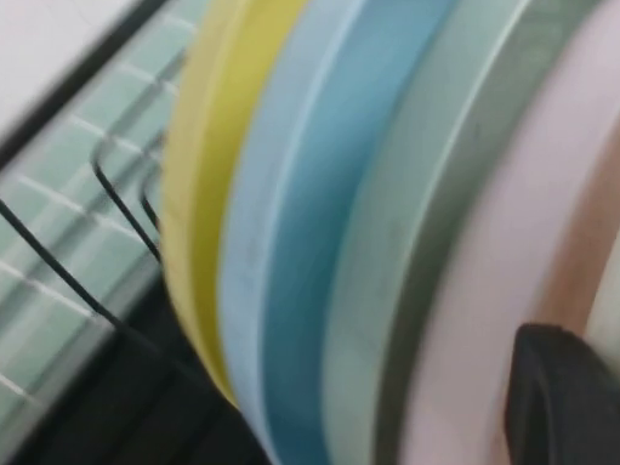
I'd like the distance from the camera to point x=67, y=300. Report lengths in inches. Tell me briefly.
In camera coordinates, point x=67, y=300 has a depth of 16.9 inches.
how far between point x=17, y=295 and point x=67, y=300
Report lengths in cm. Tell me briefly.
Straight-line distance, point x=17, y=295 to point x=67, y=300: 3.7 centimetres.
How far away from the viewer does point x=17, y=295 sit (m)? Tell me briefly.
In this image, the depth of point x=17, y=295 is roughly 0.443 metres.
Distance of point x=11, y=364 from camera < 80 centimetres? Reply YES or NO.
YES.
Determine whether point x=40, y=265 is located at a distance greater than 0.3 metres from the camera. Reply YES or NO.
YES.
